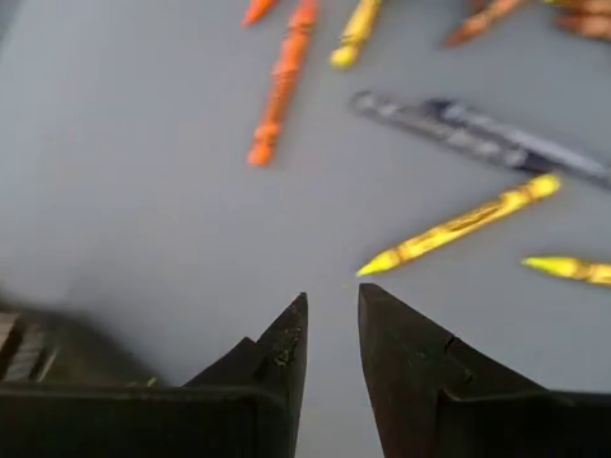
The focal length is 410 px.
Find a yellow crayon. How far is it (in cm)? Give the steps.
Location: (465, 223)
Opposite edges: (357, 274), (558, 179)
Apparent size = √((558 − 357)² + (274 − 179)²) = 222 px
True size ≈ 9.6 cm
Distance = focal length × true size ÷ apparent size = 410 × 9.6 ÷ 222 = 17.7 cm
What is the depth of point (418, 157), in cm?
19.8
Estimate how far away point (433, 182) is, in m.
0.195
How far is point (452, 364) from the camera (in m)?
0.064
